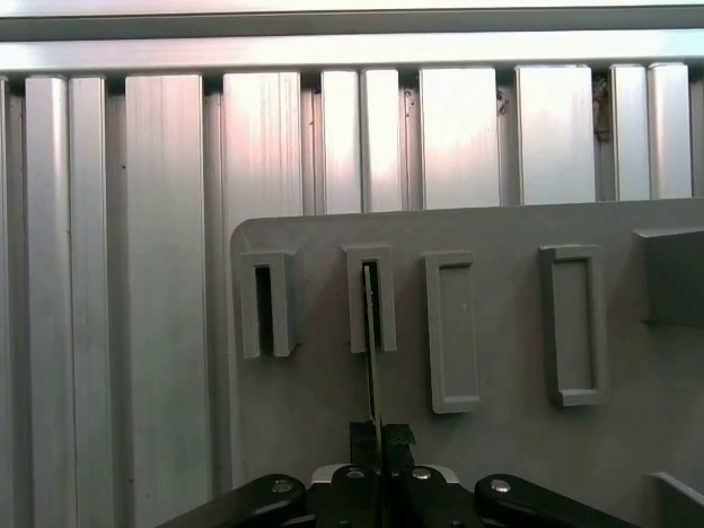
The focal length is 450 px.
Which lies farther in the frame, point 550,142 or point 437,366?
point 550,142

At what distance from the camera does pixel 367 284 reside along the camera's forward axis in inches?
5.87

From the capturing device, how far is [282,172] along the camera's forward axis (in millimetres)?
180

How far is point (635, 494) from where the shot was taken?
0.565 ft

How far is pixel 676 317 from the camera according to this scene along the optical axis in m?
0.158

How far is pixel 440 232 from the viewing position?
172 mm

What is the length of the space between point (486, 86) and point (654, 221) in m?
0.086

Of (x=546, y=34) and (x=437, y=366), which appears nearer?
(x=437, y=366)

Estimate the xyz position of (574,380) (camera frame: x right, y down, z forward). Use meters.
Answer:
(0.082, 0.043, 0.163)

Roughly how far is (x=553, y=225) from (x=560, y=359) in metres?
0.051

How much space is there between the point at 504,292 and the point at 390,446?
0.076m

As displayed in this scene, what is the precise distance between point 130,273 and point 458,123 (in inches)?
5.72

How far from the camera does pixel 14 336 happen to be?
0.177 metres

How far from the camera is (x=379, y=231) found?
17.2cm

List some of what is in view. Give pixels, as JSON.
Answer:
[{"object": "grey holder plate", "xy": [509, 466]}]

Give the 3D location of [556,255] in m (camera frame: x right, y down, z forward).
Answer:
(0.075, -0.003, 0.163)

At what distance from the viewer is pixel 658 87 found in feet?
0.601

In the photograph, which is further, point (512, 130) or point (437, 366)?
point (512, 130)
